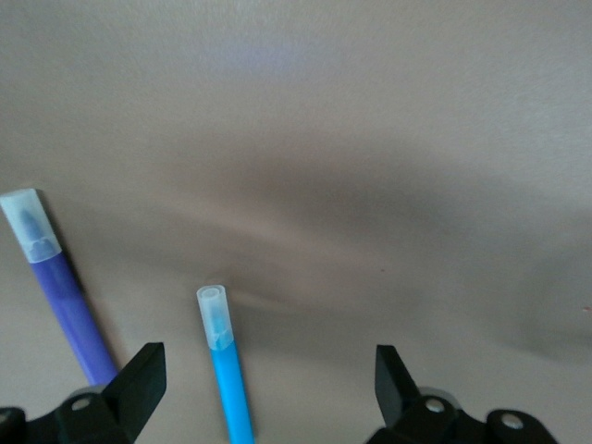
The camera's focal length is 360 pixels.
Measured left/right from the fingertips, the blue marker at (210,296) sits 3.7 cm to the left.
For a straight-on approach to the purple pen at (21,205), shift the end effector 12.7 cm to the left and 6.7 cm up.
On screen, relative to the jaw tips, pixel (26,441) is lower.
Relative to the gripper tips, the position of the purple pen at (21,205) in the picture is higher.
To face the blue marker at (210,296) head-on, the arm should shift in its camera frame up.
